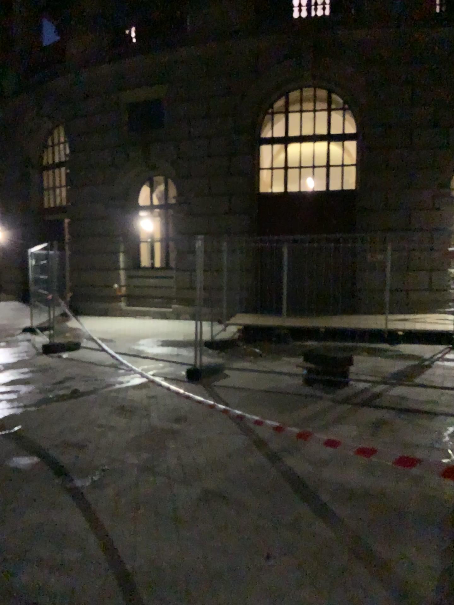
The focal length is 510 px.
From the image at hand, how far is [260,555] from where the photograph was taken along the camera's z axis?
2609mm

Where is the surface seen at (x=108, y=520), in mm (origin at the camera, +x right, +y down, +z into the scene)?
(-676, 1293, 2922)

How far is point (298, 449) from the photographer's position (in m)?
4.23

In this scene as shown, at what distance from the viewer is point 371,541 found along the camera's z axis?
2764mm

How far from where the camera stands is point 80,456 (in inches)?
154

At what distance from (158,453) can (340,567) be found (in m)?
1.85

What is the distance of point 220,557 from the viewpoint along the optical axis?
101 inches

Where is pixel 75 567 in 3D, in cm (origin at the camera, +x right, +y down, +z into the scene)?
(-73, 132, 246)

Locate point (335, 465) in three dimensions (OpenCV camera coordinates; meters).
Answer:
(0.85, 1.31, 3.92)

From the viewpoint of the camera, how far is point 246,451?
4.13 m

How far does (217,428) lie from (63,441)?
1.40m

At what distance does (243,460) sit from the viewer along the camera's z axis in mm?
3918

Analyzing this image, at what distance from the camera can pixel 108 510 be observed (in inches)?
119

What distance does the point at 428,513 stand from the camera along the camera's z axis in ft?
10.3
